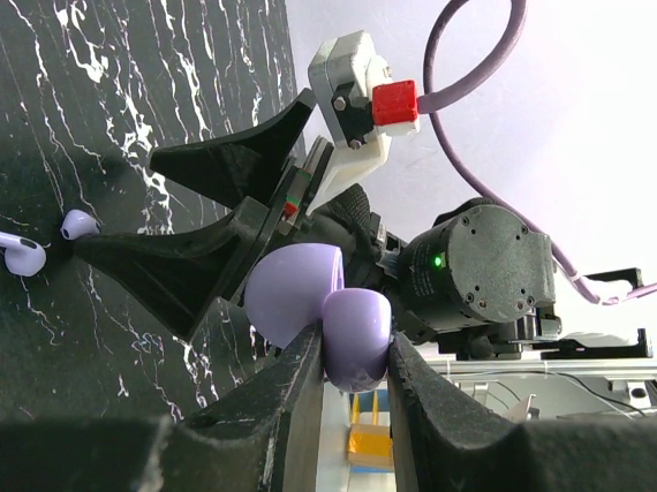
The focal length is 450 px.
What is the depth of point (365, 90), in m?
0.196
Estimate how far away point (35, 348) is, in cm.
21.8
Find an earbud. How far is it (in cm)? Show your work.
Position in the image: (77, 224)
Endpoints: (62, 224), (98, 224)
Apparent span = 98 - 62 = 36 px
True span ≈ 2.0 cm
Distance from the camera = focal length · true span / apparent span = 450 · 2.0 / 36 = 25.0 cm
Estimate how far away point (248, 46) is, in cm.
53.7
